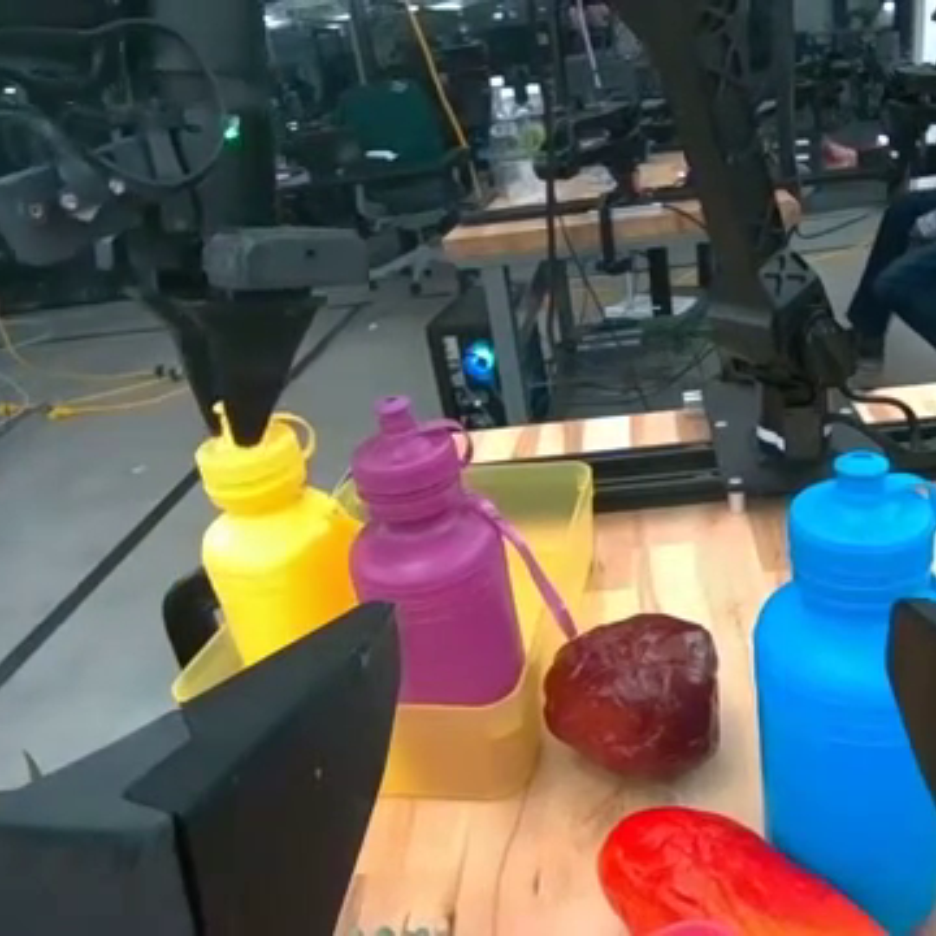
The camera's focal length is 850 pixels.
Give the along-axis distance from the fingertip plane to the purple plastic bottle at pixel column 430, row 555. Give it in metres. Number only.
0.241
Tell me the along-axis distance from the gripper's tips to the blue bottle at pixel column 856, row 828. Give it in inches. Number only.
5.4
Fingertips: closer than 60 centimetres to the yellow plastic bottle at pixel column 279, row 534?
yes
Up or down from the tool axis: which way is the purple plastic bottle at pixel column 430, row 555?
down
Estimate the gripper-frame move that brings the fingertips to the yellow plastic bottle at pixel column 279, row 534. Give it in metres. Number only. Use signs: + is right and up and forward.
-0.156, -0.108, 0.271
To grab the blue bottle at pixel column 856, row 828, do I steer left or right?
right
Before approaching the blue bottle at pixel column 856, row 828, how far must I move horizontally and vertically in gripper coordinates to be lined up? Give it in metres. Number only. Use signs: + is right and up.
0.085, -0.161
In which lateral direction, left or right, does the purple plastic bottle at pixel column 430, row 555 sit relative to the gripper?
left
